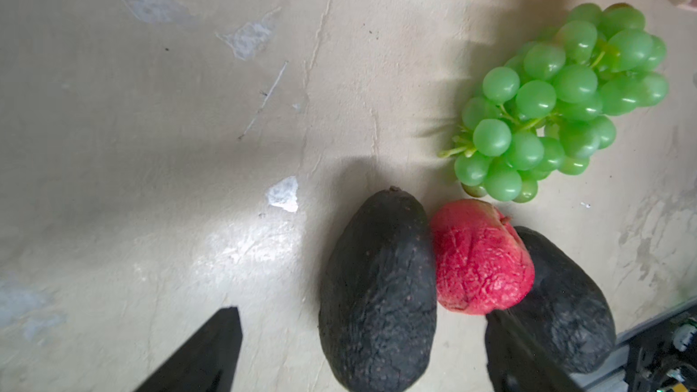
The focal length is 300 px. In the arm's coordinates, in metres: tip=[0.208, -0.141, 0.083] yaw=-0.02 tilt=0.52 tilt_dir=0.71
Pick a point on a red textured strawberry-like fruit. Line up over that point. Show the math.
Red textured strawberry-like fruit: pixel (486, 273)
Going straight down, the gripper lands at: (303, 241)
Gap right in the image ≈ 0.076 m
Gap up in the image ≈ -0.007 m
Image right, in the arm's axes = (cos(yaw), sin(yaw)) = (cos(-0.02), sin(-0.02)) = (1.000, -0.020)
Image up, in the arm's axes = (-sin(yaw), cos(yaw)) = (0.020, 1.000)
Move = gap right × image right + gap up × image up = 0.076 × (1.000, -0.020) + (-0.007) × (0.020, 1.000) = (0.076, -0.009) m
Goal = tip + move = (0.208, -0.141) + (0.076, -0.009) = (0.284, -0.150) m
Length of the move = √(0.076² + (-0.009)²) = 0.077 m
Already lined up (within 0.02 m)? 0.077 ≥ 0.02, so no
